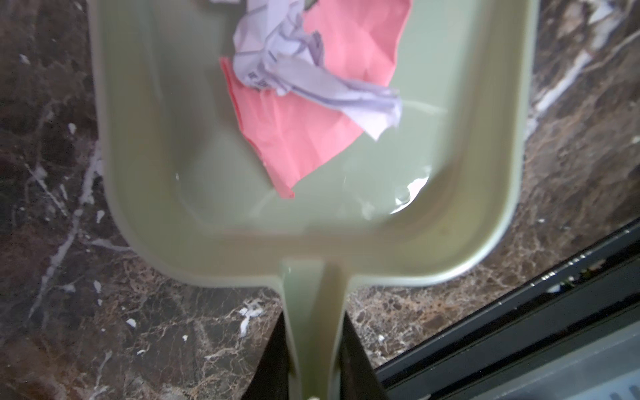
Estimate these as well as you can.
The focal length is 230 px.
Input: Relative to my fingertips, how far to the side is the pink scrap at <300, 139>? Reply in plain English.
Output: With respect to the gripper tips, the lateral displacement of the pink scrap at <300, 139> is 3 millimetres left.
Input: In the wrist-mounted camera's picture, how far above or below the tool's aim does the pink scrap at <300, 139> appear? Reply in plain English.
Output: Aligning the fingers with the pink scrap at <300, 139>, as seen in the wrist camera, takes a vertical move of 69 millimetres up.
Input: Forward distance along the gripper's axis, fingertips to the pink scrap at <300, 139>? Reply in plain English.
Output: Projected onto the approach axis, the distance from the fingertips to the pink scrap at <300, 139> comes to 16 millimetres.
